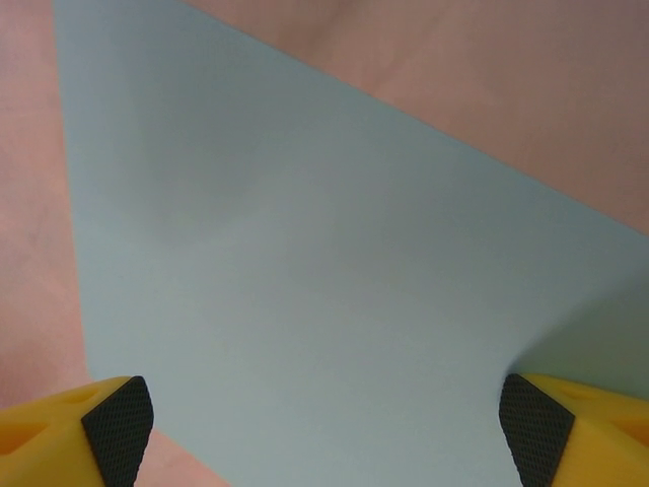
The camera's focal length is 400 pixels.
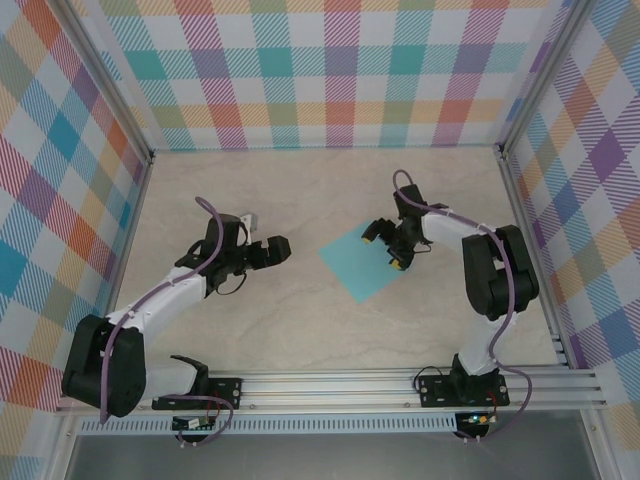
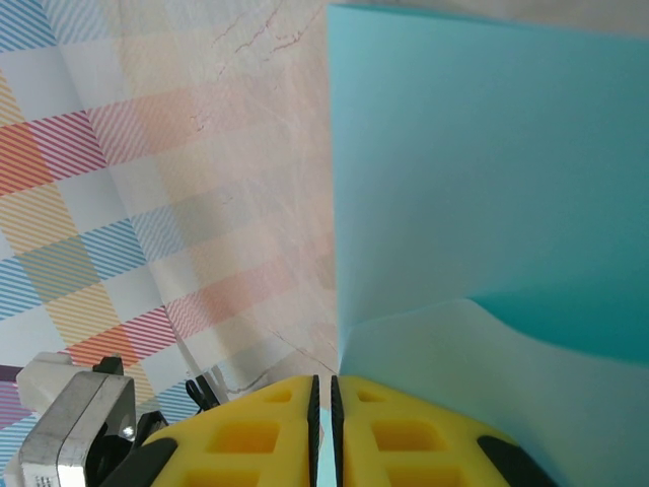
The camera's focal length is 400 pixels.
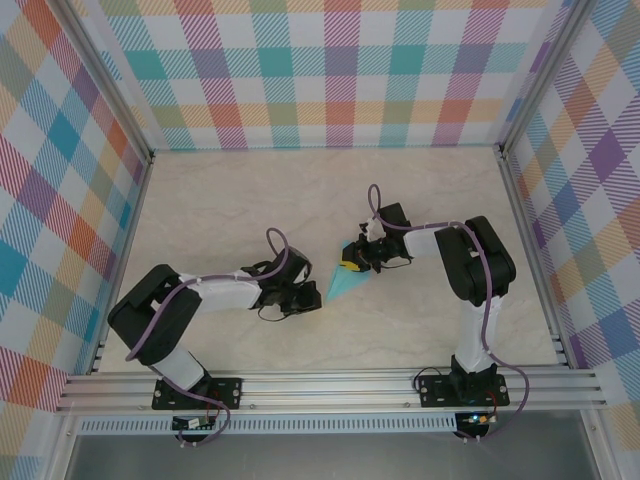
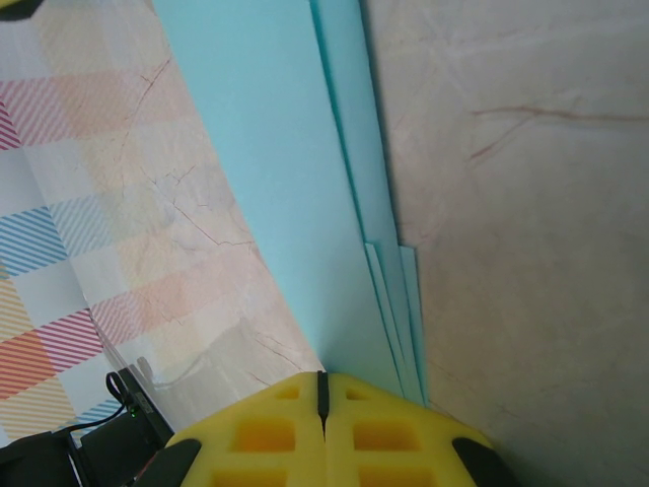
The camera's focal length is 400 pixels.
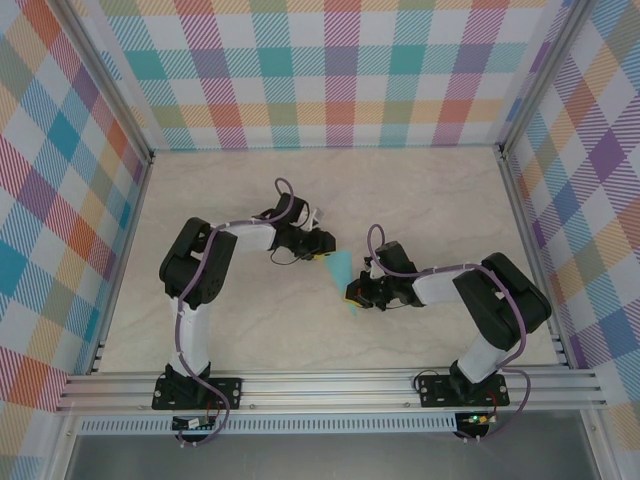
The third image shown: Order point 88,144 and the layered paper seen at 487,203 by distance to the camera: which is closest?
The layered paper seen at 487,203.
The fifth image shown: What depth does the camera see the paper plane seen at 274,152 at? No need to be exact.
77 mm.
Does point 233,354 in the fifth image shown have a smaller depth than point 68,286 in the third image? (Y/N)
Y.
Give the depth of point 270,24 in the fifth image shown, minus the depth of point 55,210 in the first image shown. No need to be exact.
-82 mm.
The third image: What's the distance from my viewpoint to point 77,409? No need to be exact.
154 mm.
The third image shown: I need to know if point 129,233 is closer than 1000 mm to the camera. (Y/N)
Y.
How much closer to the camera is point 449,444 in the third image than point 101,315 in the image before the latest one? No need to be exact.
419 mm.
